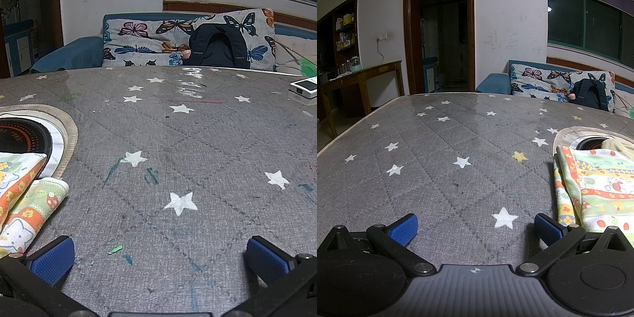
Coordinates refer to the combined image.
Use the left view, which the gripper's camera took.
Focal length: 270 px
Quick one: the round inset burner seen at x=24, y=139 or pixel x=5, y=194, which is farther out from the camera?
the round inset burner seen at x=24, y=139
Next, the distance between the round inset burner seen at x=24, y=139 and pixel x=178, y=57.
around 150.0 cm
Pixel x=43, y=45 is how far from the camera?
around 356.7 cm
